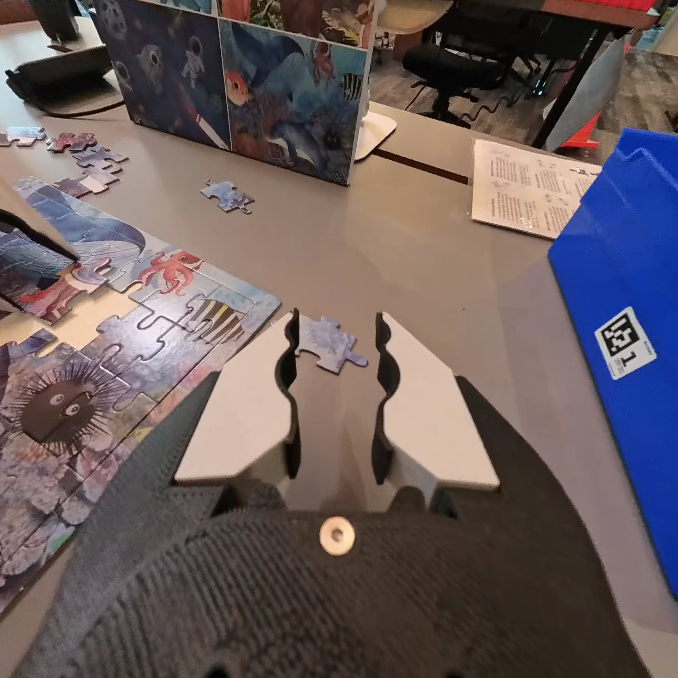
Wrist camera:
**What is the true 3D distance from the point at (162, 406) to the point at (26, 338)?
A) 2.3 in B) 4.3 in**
B

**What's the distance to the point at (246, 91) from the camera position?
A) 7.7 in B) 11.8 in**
B

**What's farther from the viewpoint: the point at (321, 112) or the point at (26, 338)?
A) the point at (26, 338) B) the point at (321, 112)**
B

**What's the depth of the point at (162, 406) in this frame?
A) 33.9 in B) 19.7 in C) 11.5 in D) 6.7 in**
D

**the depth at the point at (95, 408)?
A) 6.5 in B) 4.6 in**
A

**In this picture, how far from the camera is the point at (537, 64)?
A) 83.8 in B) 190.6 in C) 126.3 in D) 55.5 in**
C

